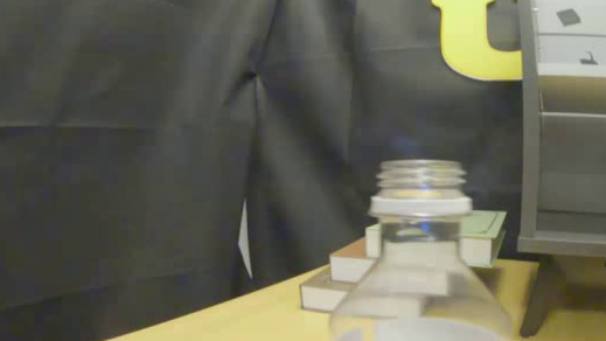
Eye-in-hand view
Is the surface at (223, 216) located more distant from the camera compared to the surface at (501, 134)? (Y/N) Y
the depth at the surface at (459, 102) in cm? about 77.5 cm
Which of the two, the surface at (508, 55) or the surface at (285, 79), is further from the camera? the surface at (285, 79)
What's the distance to the surface at (215, 140) from the camera position in cm? about 98.7 cm
Find the distance between the surface at (285, 79) and the surface at (501, 134). Use cm. about 61.6 cm
what depth is the surface at (402, 49) at
Use cm. about 88.1 cm
